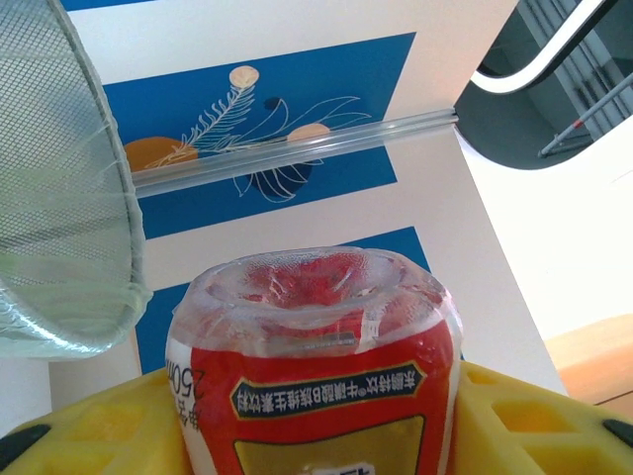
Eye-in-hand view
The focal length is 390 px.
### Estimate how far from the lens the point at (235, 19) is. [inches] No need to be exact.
21 inches

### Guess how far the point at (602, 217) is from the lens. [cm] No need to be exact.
197 centimeters

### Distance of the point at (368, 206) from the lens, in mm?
864 millimeters

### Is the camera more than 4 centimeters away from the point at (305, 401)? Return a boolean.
True

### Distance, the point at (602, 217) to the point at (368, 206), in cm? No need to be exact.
175 centimeters

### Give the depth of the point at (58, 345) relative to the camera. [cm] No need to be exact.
18 centimeters

